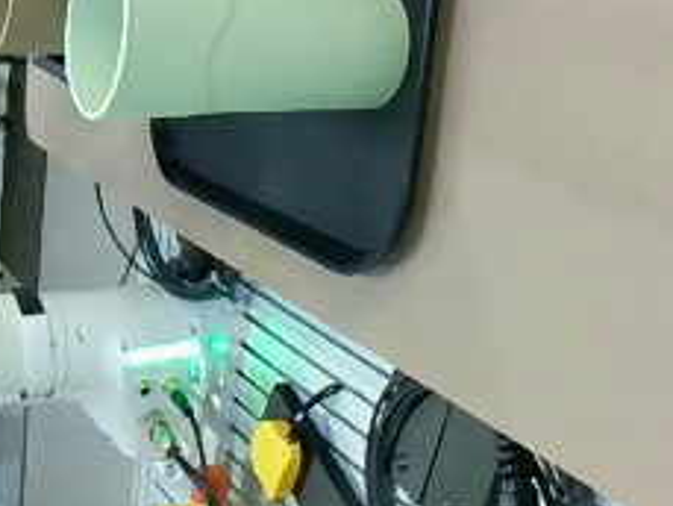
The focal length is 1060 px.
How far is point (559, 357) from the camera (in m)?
0.450
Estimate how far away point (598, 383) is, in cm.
42.8
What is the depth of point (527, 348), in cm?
46.7
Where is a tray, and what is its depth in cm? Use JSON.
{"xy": [324, 183], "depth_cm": 61.1}
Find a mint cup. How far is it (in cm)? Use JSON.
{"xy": [180, 30], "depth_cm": 46.0}
